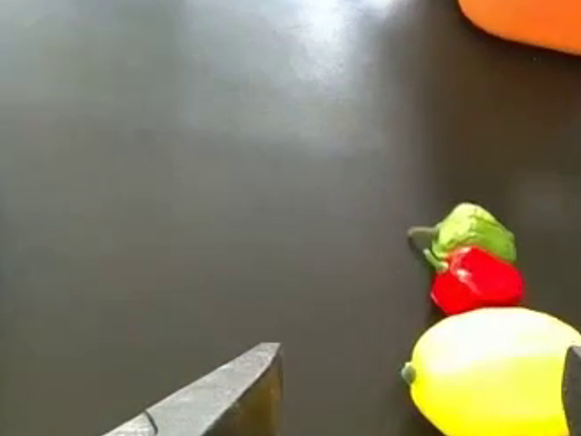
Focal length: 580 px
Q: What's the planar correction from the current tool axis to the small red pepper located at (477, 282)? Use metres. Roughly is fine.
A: In the gripper frame, pointing the fingers straight at the small red pepper located at (477, 282) calls for a shift of 0.04 m right and 0.03 m down.
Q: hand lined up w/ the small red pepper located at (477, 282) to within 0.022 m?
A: No.
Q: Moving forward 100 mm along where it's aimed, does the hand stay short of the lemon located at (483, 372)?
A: No.
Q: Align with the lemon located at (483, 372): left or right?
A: That's right.
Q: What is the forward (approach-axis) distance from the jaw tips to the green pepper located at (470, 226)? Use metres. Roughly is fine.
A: 0.15 m in the pointing direction.
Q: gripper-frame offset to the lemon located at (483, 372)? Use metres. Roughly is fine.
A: Using the gripper's own axes, the move from the fingertips to the lemon located at (483, 372) is 0.03 m right, 0.04 m down and 0.07 m forward.
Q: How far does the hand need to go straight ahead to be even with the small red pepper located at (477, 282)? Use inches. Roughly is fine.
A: The small red pepper located at (477, 282) is 5 in ahead.
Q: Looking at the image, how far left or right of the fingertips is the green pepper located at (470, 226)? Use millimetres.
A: That's 37 mm right.
